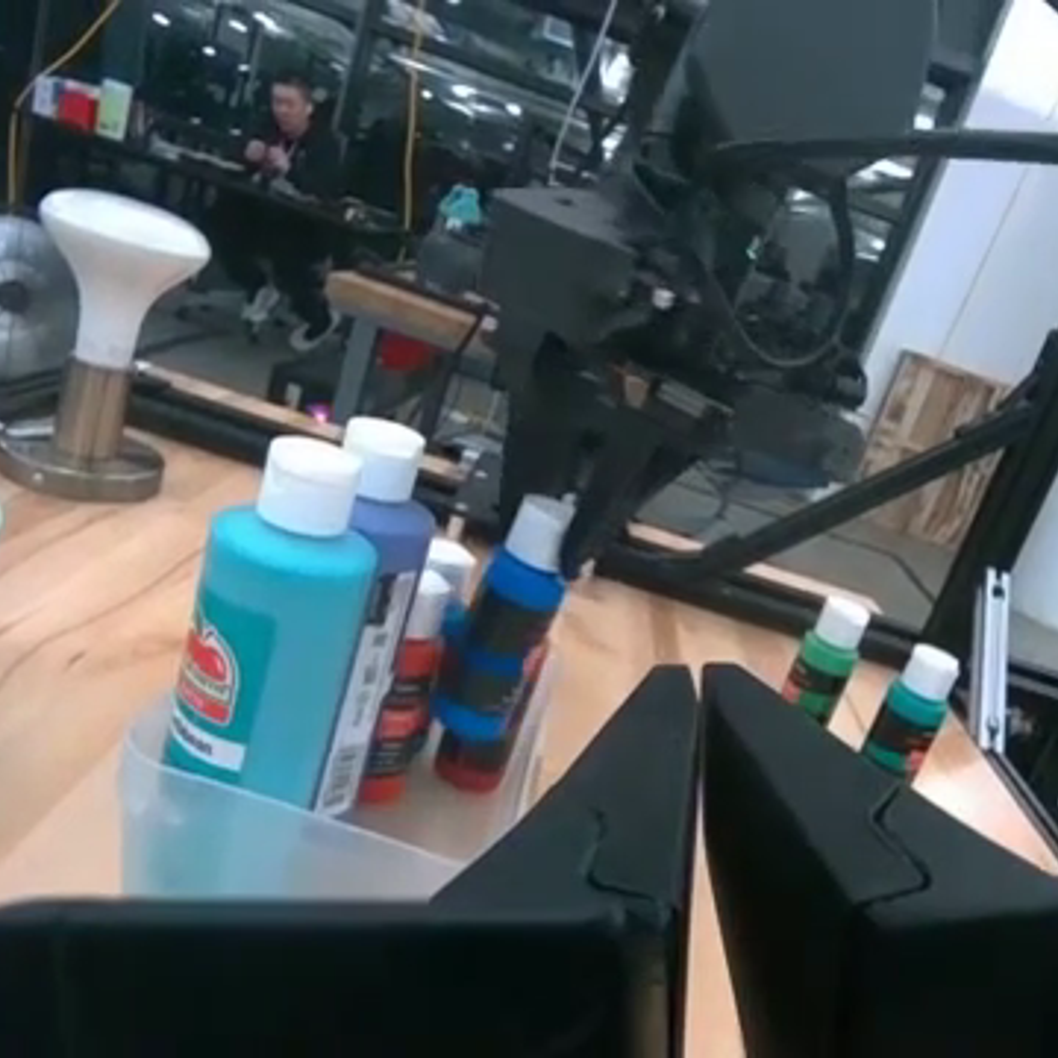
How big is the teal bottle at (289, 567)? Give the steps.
True size ~ 11.1 cm
Endpoints: (239, 786), (318, 442)
Apparent size = sqrt((318 - 239)**2 + (786 - 442)**2) = 353 px
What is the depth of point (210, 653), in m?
0.283
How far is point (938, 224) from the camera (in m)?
4.168
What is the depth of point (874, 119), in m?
0.264
